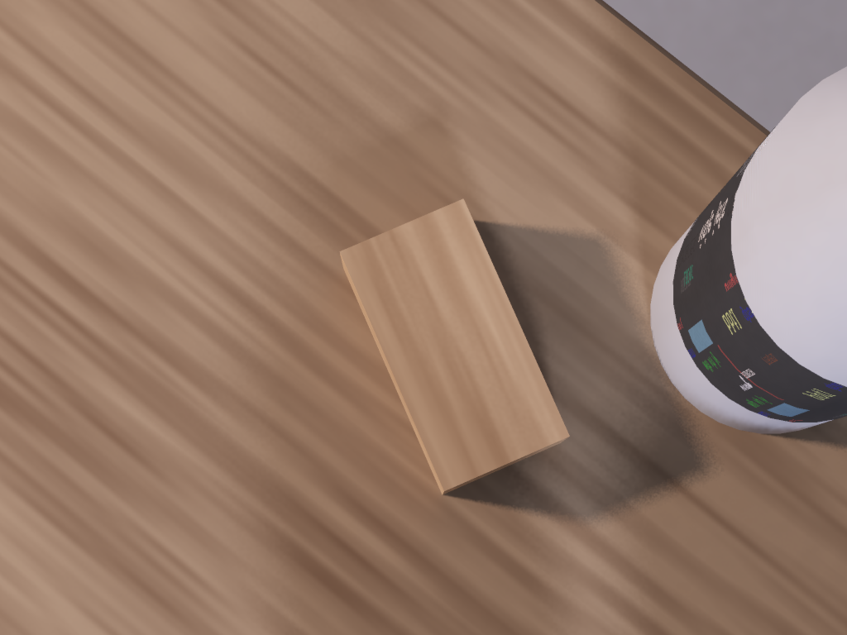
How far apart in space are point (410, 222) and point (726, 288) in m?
0.103

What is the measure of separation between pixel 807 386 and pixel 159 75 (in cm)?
19.7

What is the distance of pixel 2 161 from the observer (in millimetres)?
458

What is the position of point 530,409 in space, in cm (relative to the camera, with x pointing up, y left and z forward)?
(-2.2, -2.6, 42.4)

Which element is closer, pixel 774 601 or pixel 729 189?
pixel 729 189

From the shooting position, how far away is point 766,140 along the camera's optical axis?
0.329m

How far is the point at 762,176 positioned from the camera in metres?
0.317

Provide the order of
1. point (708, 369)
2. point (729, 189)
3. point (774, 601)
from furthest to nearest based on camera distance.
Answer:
point (774, 601)
point (708, 369)
point (729, 189)

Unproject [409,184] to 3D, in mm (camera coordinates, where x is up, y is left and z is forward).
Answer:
(34, 4, 458)

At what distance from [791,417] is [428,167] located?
0.117 metres

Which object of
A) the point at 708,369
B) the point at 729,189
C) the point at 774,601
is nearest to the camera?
the point at 729,189

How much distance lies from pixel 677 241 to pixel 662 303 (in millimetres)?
29

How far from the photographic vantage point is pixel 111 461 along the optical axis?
0.448 meters

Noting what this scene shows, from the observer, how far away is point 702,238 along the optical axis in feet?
1.235

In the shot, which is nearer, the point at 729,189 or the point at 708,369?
the point at 729,189

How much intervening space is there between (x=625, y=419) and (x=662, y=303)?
3.6cm

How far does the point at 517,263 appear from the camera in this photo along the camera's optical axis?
0.456 metres

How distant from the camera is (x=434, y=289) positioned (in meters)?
0.428

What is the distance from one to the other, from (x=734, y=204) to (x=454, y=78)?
13.8cm

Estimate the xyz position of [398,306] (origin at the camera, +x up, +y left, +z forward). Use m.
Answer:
(0.003, 0.006, 0.427)

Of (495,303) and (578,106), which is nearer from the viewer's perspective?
(495,303)

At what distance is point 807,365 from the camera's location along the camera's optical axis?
0.334 meters

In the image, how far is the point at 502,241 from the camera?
0.456 metres
